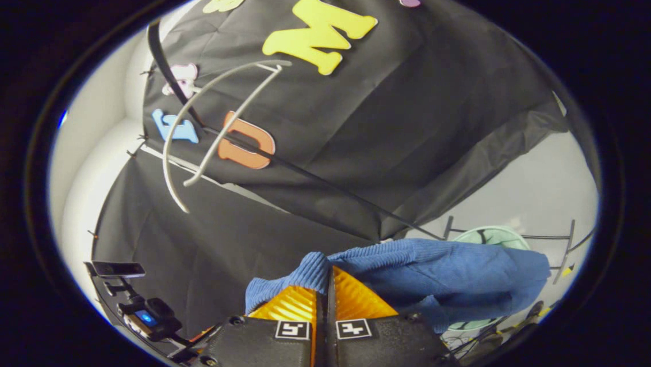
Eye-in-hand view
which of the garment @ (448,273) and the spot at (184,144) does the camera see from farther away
spot at (184,144)
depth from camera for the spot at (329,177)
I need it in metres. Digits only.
0.926
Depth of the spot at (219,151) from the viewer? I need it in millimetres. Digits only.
755
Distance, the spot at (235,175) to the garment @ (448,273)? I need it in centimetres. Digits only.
91.9
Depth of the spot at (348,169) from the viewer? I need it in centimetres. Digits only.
89.1
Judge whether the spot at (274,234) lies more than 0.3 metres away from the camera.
Yes
